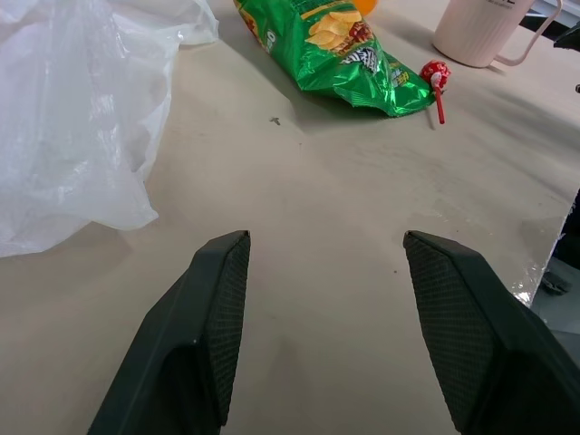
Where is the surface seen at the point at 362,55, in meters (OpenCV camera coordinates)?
(0.049, -0.109, 0.237)

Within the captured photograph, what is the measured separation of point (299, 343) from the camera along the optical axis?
119 mm

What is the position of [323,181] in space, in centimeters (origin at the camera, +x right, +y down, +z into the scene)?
(1.8, -2.0, 19.1)

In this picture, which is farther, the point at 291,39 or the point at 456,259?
the point at 291,39

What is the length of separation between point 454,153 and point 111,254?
0.218 meters

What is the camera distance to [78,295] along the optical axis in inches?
4.56

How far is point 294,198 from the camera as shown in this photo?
0.578 ft

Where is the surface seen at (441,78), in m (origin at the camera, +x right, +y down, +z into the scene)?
(0.122, -0.112, 0.282)

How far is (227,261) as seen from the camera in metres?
0.078

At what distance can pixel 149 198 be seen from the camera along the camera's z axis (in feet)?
0.484

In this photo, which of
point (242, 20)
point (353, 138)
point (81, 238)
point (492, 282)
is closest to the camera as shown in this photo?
point (492, 282)

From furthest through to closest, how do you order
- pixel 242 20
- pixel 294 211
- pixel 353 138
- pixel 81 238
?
pixel 242 20
pixel 353 138
pixel 294 211
pixel 81 238

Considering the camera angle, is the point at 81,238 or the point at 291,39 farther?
the point at 291,39

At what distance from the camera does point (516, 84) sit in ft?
1.190

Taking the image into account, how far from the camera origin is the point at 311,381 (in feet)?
0.357

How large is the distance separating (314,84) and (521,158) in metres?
0.164

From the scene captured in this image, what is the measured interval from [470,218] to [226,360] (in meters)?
0.175

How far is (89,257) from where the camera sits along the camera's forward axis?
0.408 feet

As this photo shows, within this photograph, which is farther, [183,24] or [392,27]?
[392,27]

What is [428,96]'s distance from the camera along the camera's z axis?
27.8 cm

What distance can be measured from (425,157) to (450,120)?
65 mm

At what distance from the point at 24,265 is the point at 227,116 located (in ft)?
0.428

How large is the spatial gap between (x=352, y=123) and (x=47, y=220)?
18.2 centimetres
